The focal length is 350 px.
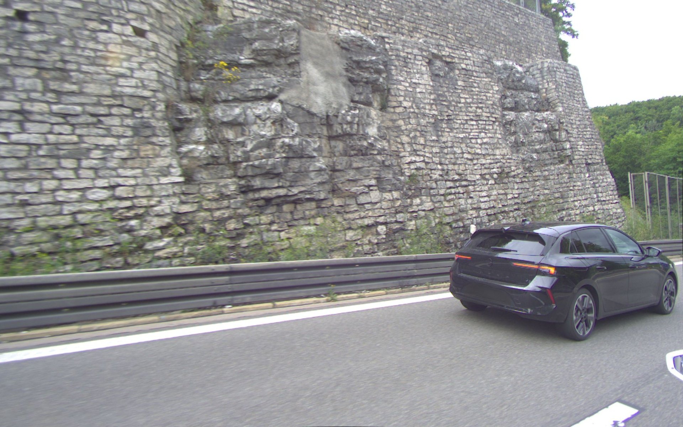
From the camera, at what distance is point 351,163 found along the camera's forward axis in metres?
8.65

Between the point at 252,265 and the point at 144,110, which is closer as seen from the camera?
the point at 252,265

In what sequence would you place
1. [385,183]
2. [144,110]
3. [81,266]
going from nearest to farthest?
[81,266], [144,110], [385,183]

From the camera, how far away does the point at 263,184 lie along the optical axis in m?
7.11

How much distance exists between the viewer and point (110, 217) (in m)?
5.35

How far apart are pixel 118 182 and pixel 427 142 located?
7762 mm

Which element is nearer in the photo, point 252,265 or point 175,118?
point 252,265

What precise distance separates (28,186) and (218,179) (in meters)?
2.81

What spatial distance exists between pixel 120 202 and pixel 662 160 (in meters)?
93.6

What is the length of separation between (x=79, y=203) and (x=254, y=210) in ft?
9.42

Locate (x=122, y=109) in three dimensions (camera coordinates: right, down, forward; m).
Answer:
(-3.94, -1.83, 6.22)

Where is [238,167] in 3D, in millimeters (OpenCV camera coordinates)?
(-2127, -932, 7029)

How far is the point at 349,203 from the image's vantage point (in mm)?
8350

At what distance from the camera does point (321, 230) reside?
25.3 ft

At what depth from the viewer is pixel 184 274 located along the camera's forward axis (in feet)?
17.9

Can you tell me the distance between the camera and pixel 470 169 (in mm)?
11009

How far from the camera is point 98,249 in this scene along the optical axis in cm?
513

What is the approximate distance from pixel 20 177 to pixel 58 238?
3.43 feet

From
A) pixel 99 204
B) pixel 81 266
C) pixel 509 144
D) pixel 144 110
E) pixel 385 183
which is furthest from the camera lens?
pixel 509 144

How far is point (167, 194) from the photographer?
630 centimetres

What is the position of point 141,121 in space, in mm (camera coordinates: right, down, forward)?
(-3669, -1633, 6322)

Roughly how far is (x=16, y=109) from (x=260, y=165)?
3845mm

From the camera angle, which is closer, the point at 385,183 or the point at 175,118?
the point at 175,118
